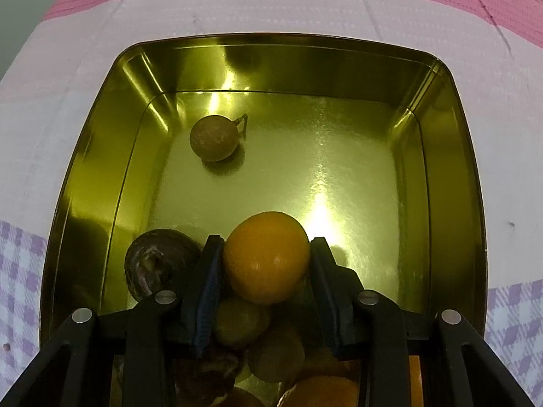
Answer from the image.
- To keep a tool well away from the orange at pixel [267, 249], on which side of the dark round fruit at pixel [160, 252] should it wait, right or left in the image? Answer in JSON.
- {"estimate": "left"}
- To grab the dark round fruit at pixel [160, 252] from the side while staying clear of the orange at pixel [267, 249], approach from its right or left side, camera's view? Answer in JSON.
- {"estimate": "left"}
